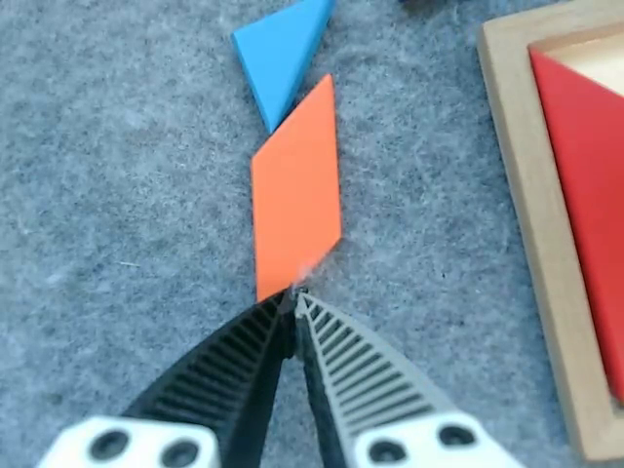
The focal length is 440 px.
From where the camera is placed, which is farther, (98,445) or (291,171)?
(291,171)

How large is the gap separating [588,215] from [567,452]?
0.065 meters

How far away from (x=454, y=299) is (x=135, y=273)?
0.097 meters

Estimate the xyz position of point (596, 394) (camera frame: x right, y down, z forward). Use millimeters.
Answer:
(73, 41, 113)

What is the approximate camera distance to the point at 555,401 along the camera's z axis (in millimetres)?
122

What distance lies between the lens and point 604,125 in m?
0.116

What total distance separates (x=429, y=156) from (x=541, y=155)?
0.096 ft

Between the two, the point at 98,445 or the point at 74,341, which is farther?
the point at 74,341

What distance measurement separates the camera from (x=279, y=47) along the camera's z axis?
0.423 ft

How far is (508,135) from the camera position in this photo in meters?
0.119

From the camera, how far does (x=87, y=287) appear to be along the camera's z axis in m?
0.138

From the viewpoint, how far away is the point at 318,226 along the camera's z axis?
12.3 centimetres

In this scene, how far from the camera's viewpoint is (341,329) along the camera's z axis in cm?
10.0

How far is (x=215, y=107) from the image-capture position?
5.42 inches

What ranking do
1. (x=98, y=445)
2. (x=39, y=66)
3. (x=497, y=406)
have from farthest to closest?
(x=39, y=66), (x=497, y=406), (x=98, y=445)

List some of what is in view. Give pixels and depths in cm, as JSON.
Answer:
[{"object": "light blue triangle", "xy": [281, 46], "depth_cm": 12.9}, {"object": "orange parallelogram", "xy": [294, 189], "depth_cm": 12.5}]

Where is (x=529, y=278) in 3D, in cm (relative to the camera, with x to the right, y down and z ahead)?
(6.2, 1.2, 12.5)

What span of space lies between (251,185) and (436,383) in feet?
0.260
